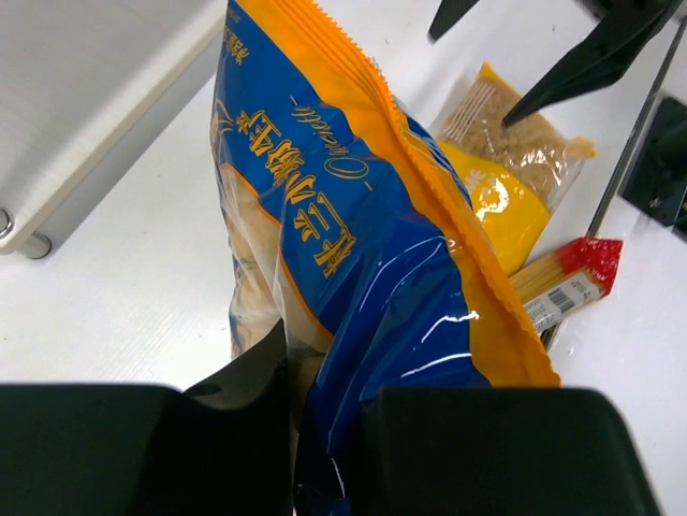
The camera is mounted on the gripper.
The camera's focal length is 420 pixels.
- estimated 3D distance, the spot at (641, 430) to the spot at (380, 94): 0.517 meters
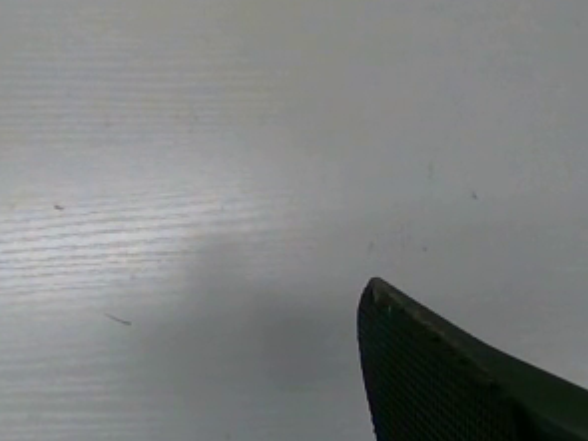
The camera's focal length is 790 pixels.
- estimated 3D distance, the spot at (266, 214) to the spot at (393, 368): 0.228 meters
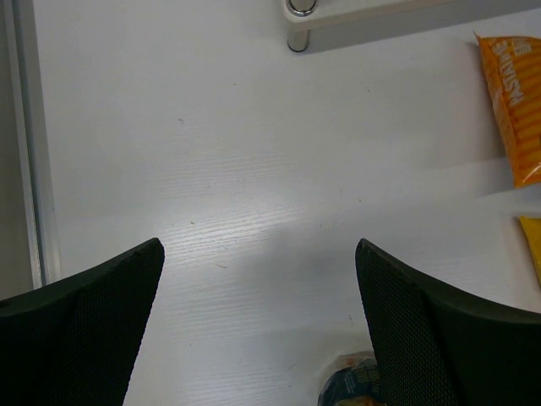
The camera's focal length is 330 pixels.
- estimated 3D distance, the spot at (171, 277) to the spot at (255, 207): 0.118 meters
